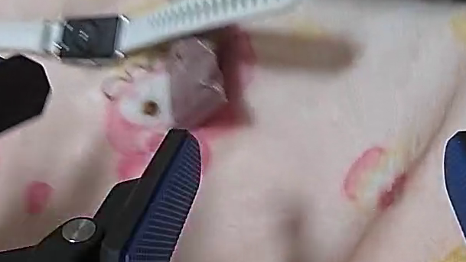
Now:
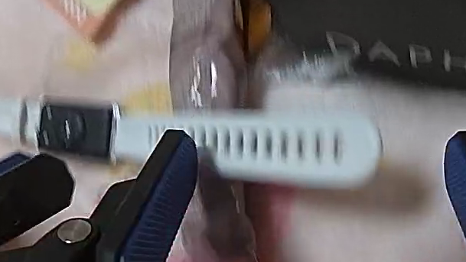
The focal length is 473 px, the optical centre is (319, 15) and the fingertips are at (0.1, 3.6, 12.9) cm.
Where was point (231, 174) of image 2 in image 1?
[201, 28]
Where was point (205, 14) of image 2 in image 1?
out of view
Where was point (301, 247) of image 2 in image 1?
[259, 93]
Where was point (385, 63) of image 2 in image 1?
out of view
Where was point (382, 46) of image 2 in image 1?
out of view
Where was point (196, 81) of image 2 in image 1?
out of view
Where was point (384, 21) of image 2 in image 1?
out of view
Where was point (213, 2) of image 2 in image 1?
out of view
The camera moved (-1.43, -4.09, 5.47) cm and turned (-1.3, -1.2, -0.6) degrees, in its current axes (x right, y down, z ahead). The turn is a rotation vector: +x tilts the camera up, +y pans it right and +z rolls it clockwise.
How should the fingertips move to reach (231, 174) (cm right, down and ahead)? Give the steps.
In image 1: (201, 28)
Lens distortion: large, but it mostly cancels out here
Without the rotation = (201, 28) rotated by (1.3, 1.2, 0.6) degrees = (211, 16)
Disparity in y = 16 - 174 = -158 px
Pixels from centre = 16 - 15 = 1 px
Depth = (focal length * move down - pixels from centre * move ahead) / disparity = (473 * (-4.09) - 1 * 5.47) / (-158) = (-1934.57 - 5.47) / (-158) = -1940.04 / (-158) = 12.3 cm
Right of the camera ≈ -2.4 cm
Down from the camera ≈ 4.4 cm
From the fingertips = (right, down, depth) - fingertips = (-2.4, 4.4, 12.3) - (0.1, 3.6, 12.9) = (-2.5, 0.8, -0.6) cm
Would the fingertips close on that exact spot? maybe
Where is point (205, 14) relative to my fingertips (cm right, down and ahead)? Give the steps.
In image 1: out of view, so can't triangulate
Depth ≈ 15.5 cm
Right of the camera = (x - centre x) * depth / focal length = (205 - 319) * 15.5 / 473 = -3.7 cm
Down from the camera = (y - centre y) * depth / focal length = (14 - 15) * 15.5 / 473 = 0.0 cm
From the fingertips = (right, down, depth) - fingertips = (-3.7, 0.0, 15.5) - (0.1, 3.6, 12.9) = (-3.8, -3.6, 2.6) cm
Would the fingertips close on that exact spot? no
